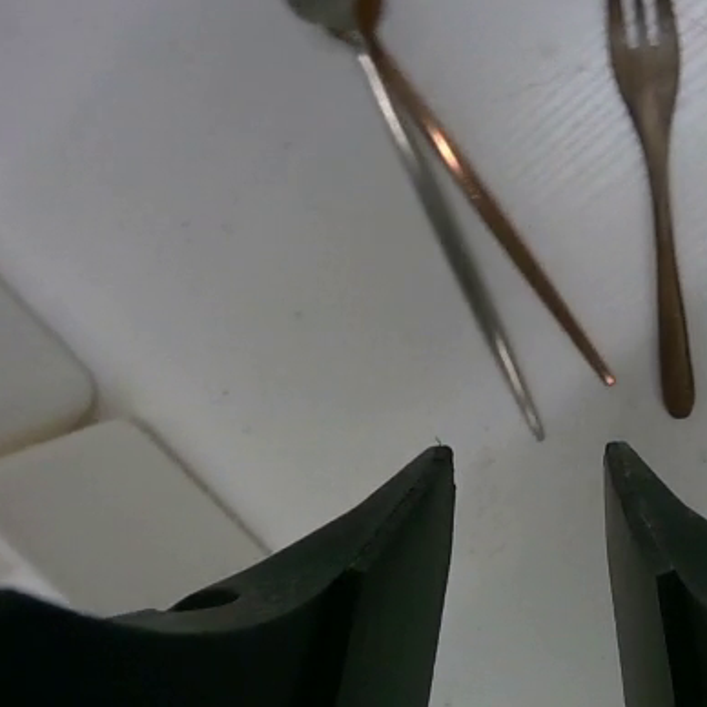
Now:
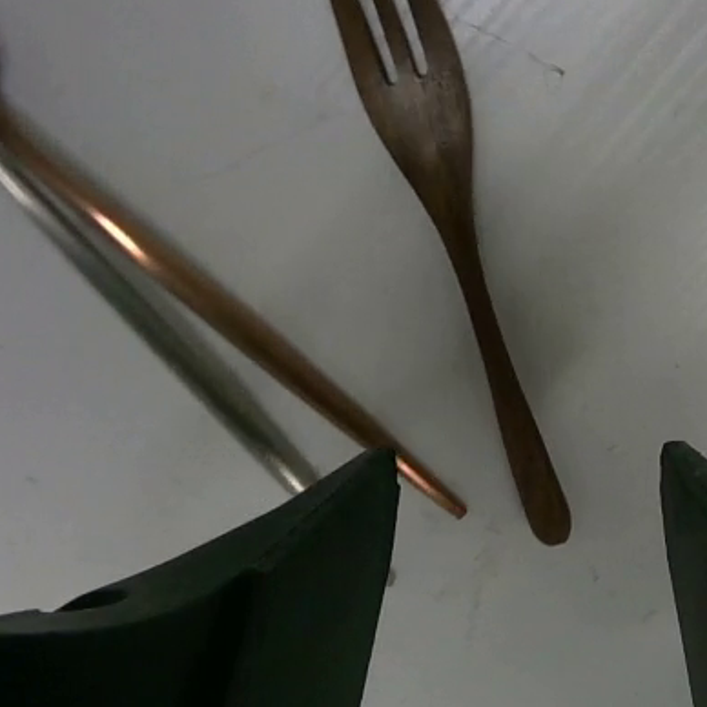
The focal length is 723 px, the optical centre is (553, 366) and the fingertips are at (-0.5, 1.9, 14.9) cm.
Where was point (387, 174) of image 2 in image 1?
[617, 113]
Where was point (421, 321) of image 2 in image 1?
[619, 224]
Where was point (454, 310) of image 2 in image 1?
[644, 217]
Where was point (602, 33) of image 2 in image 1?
out of view
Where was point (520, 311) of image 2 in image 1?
[688, 227]
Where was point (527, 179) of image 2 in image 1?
out of view
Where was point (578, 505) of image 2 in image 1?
[701, 388]
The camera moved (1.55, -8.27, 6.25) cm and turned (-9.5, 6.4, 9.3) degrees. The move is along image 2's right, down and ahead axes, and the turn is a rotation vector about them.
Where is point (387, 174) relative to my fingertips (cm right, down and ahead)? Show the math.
Match in image 1: (617, 113)
Lens distortion: small
Corrected for the turn = (617, 113) rotated by (9.5, -6.4, -9.3) degrees = (483, -32)
Disparity in y = -32 - 174 = -206 px
Pixels from centre = -32 - 366 = -398 px
Depth = (focal length * move down - pixels from centre * move ahead) / disparity = (723 * (-8.27) - (-398) * 6.25) / (-206) = (-5979.21 - (-2487.5)) / (-206) = -3491.71 / (-206) = 17.0 cm
Right of the camera = (x - centre x) * depth / focal length = (387 - 553) * 17.0 / 723 = -3.9 cm
Down from the camera = (y - centre y) * depth / focal length = (174 - 366) * 17.0 / 723 = -4.5 cm
Offset = (right, down, depth) - fingertips = (-3.9, -4.5, 17.0) - (-0.5, 1.9, 14.9) = (-3.4, -6.4, 2.1) cm
If I closed now, would that point be between the fingertips? no
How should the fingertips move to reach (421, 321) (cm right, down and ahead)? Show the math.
Match in image 1: (619, 224)
Lens distortion: small
Corrected for the turn = (619, 224) rotated by (9.5, -6.4, -9.3) degrees = (505, 92)
Disparity in y = 92 - 321 = -229 px
Pixels from centre = 92 - 366 = -274 px
Depth = (focal length * move down - pixels from centre * move ahead) / disparity = (723 * (-8.27) - (-274) * 6.25) / (-229) = (-5979.21 - (-1712.5)) / (-229) = -4266.71 / (-229) = 18.6 cm
Right of the camera = (x - centre x) * depth / focal length = (421 - 553) * 18.6 / 723 = -3.4 cm
Down from the camera = (y - centre y) * depth / focal length = (321 - 366) * 18.6 / 723 = -1.2 cm
Offset = (right, down, depth) - fingertips = (-3.4, -1.2, 18.6) - (-0.5, 1.9, 14.9) = (-2.9, -3.1, 3.7) cm
If I closed now, would that point be between the fingertips? no
